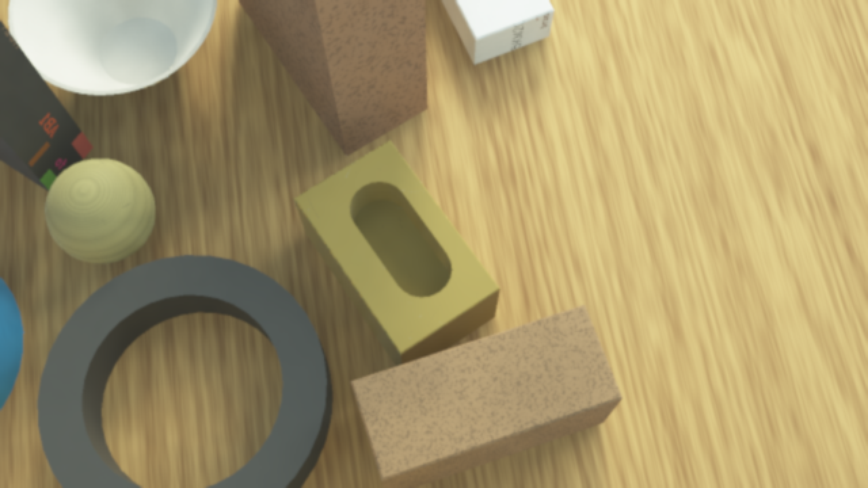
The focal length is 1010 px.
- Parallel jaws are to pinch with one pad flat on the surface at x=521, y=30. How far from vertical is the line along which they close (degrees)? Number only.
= 89
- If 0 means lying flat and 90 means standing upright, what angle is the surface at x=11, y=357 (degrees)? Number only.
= 90
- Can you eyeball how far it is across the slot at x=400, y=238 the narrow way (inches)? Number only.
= 1
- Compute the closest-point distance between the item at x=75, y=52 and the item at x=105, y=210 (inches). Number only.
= 1
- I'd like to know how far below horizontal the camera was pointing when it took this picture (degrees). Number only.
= 69
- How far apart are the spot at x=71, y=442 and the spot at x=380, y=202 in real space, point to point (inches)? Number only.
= 6
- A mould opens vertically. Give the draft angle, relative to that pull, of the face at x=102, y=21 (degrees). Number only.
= 33
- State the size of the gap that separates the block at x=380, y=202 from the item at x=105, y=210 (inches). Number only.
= 2
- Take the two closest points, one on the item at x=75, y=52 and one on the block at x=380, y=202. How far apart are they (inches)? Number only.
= 3
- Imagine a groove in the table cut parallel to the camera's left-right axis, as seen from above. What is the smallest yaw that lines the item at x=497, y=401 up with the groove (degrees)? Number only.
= 19
